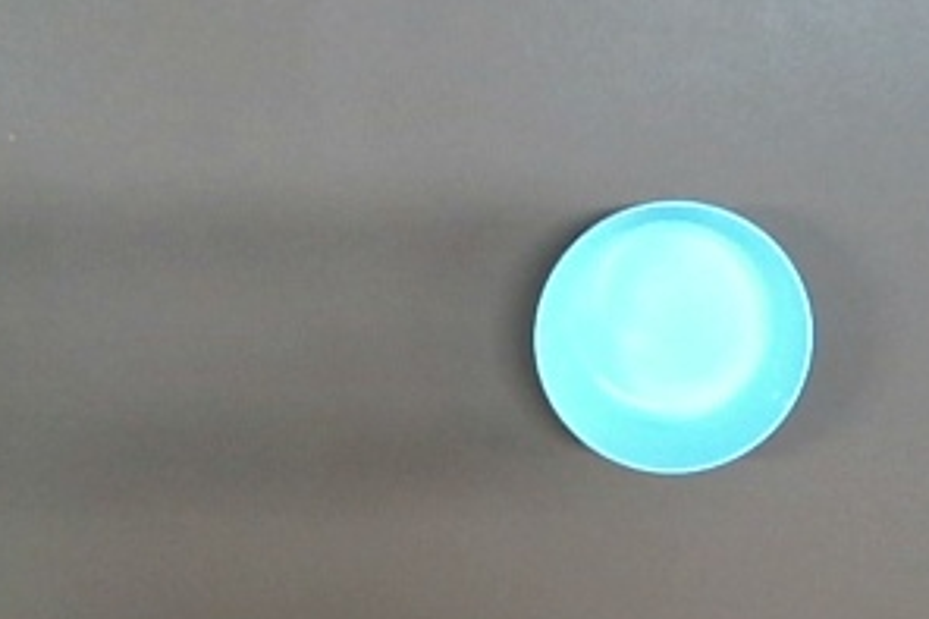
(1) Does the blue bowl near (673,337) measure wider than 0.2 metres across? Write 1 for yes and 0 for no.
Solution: 0
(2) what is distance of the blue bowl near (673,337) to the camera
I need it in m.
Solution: About 0.566 metres from the camera.
